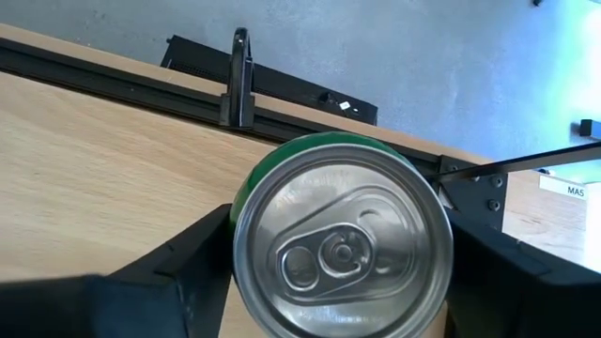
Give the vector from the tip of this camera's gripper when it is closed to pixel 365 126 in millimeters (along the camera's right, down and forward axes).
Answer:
(43, -54, 140)

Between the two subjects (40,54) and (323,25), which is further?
(323,25)

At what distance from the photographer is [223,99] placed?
220 millimetres

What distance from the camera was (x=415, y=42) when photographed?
1233mm

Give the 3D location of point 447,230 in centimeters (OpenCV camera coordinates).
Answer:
(3.8, 1.6, 7.9)

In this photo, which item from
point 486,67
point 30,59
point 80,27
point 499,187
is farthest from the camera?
point 486,67

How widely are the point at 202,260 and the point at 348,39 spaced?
1.253 metres

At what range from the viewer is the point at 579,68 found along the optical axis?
1.353 meters

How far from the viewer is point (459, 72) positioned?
1.246m

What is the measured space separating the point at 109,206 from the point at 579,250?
38.7 centimetres

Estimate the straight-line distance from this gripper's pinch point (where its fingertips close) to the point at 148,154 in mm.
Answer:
136

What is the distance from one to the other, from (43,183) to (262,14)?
1141mm

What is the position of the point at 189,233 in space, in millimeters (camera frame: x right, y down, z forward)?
(-30, 17, 82)

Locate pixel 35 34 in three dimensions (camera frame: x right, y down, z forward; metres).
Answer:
(-0.194, -0.099, 0.220)

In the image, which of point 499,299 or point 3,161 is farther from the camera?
point 3,161

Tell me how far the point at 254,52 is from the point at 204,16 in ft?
0.749

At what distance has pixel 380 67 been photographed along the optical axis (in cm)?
119.3

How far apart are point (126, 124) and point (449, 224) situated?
0.190 meters

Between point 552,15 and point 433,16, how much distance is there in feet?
1.954

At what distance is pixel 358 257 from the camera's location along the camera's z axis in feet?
0.259

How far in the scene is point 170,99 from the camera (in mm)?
216

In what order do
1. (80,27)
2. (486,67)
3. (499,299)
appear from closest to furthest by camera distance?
(499,299) < (80,27) < (486,67)

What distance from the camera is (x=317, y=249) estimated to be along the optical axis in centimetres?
7.9

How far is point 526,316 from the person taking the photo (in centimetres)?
6.3

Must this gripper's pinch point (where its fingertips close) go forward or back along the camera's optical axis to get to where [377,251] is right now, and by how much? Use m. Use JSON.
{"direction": "back", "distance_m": 0.030}

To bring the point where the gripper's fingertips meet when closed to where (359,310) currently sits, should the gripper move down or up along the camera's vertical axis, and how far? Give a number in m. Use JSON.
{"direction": "down", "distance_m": 0.018}

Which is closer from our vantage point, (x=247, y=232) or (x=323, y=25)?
(x=247, y=232)
